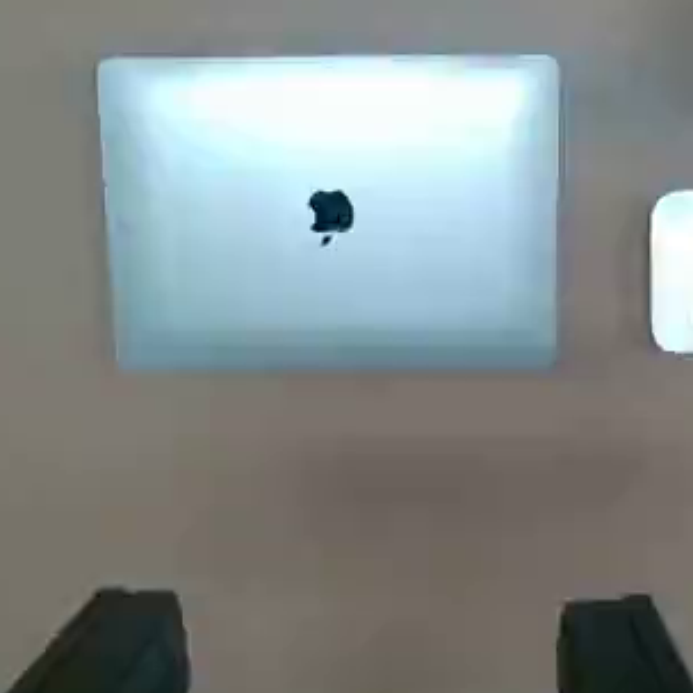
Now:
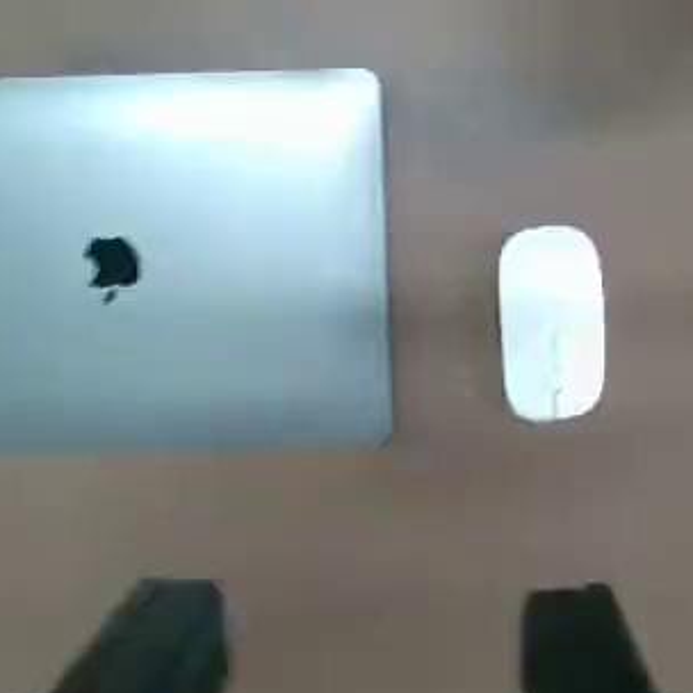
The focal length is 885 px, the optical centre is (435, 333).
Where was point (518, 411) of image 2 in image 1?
[661, 344]
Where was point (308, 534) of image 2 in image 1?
[476, 449]
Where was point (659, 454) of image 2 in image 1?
out of view
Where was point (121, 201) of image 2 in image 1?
[337, 161]
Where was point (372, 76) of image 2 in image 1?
[553, 61]
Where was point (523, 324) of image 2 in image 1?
[668, 273]
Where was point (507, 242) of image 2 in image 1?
[658, 201]
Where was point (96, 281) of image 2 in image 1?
[315, 227]
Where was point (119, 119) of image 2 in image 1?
[343, 93]
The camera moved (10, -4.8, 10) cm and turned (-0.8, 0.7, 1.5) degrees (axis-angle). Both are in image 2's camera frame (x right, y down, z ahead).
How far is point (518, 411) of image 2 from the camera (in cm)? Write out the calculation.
In image 1: (661, 344)
Lens distortion: small
Without the rotation = (661, 344) rotated by (0.8, -0.7, -1.5) degrees = (650, 326)
Parallax in x = 650 − 518 = 132 px
Pixels from centre = 650 − 435 = 215 px
Depth = (focal length × move right − pixels from centre × move ahead) ÷ parallax = (885 × 10 − 215 × 10) ÷ 132 = (8850 − 2150) ÷ 132 = 6700 ÷ 132 = 50.8 cm
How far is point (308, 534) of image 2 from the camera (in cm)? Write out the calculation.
In image 1: (476, 449)
Lens distortion: small
Without the rotation = (476, 449) rotated by (0.8, -0.7, -1.5) degrees = (468, 435)
Parallax in x = 468 − 308 = 160 px
Pixels from centre = 468 − 435 = 33 px
Depth = (focal length × move right − pixels from centre × move ahead) ÷ parallax = (885 × 10 − 33 × 10) ÷ 160 = (8850 − 330) ÷ 160 = 8520 ÷ 160 = 53.2 cm
